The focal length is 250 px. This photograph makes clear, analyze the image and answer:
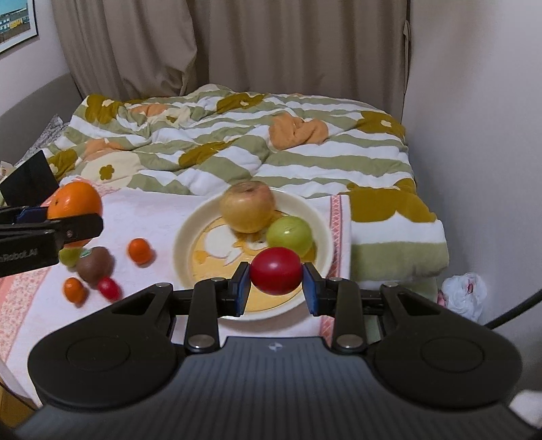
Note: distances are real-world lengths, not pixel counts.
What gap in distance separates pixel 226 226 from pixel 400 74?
1202mm

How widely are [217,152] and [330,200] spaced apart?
508mm

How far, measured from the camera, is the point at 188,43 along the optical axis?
1077 millimetres

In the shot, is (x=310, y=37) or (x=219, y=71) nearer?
(x=310, y=37)

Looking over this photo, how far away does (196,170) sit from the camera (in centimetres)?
70.4

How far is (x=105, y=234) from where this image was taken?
1.199 feet

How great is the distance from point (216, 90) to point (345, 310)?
1.41 m

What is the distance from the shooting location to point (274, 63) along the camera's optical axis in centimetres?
124.6

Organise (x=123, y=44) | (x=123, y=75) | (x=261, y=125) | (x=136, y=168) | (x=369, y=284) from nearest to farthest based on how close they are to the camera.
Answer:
(x=369, y=284) → (x=136, y=168) → (x=261, y=125) → (x=123, y=44) → (x=123, y=75)

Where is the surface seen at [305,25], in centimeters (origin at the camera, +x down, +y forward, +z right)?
(-93.8, 103.9, 16.1)

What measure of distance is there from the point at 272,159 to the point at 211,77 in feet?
2.83

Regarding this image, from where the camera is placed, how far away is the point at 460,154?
0.64 m

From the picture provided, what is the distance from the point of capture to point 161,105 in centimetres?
111.0

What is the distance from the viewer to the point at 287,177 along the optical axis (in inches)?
29.85

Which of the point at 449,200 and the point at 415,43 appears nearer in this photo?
the point at 449,200

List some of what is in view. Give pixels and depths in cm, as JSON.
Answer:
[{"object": "yellowish apple", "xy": [247, 210], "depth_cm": 31.2}, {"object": "brown kiwi", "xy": [95, 269], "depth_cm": 28.1}, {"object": "green fruit", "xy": [290, 237], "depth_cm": 28.8}, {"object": "plate", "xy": [185, 237], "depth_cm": 32.7}, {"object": "small red tomato-like fruit", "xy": [109, 288], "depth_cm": 27.1}, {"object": "towel", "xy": [163, 217], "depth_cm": 39.0}]

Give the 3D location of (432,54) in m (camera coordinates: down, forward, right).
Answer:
(-0.613, 0.717, 0.630)

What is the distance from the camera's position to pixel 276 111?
1021mm
